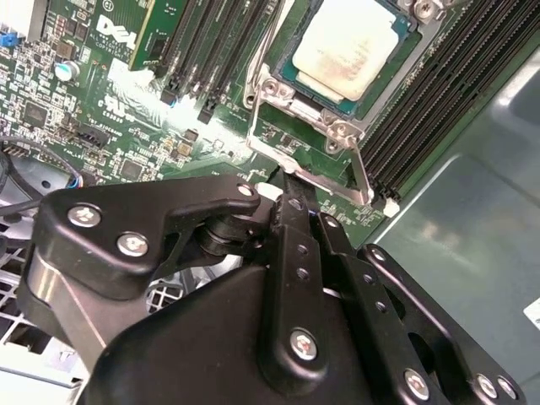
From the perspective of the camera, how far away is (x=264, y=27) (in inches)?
6.53

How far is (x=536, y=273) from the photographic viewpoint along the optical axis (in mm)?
133

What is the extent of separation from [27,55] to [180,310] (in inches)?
7.03

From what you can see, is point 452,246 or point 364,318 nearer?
point 364,318

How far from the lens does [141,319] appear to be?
0.217 feet

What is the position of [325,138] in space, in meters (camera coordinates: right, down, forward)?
(0.034, -0.037, 0.199)

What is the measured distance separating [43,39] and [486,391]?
8.88 inches

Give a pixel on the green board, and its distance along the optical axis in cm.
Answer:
(100, 110), 18.6 cm

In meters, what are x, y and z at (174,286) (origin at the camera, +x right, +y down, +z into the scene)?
(-0.070, 0.063, 0.248)

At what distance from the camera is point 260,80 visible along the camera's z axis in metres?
0.18

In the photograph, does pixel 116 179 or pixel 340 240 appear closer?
pixel 340 240

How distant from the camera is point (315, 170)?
20.9cm

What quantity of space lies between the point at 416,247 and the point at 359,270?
117 mm

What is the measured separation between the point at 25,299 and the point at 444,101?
0.21 metres

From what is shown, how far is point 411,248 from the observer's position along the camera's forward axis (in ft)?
0.66

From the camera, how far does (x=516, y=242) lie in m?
0.14

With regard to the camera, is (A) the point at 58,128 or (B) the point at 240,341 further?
(A) the point at 58,128

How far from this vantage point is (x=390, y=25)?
163 mm

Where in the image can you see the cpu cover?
(252, 118)
